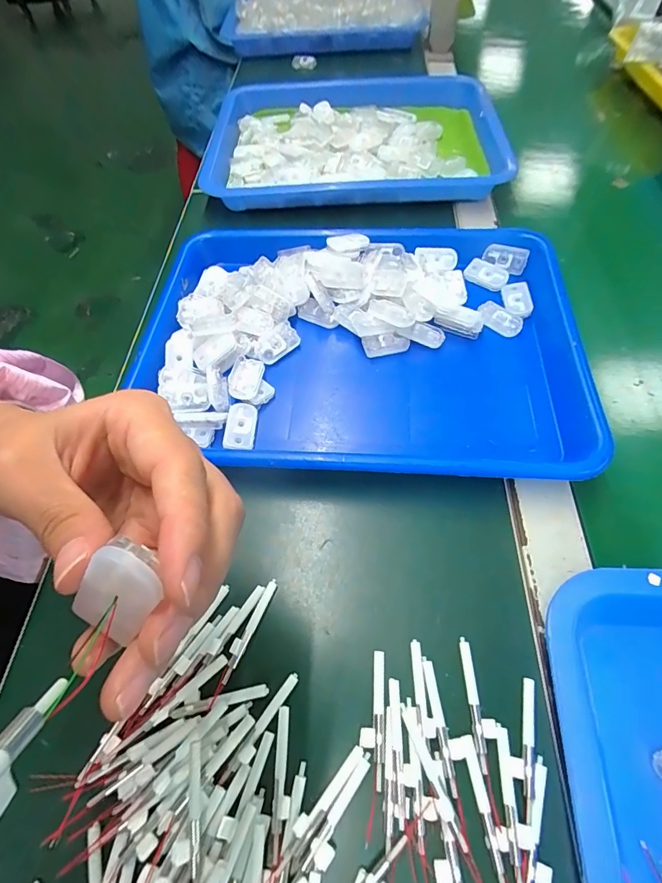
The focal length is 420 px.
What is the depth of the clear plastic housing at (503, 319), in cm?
34.9
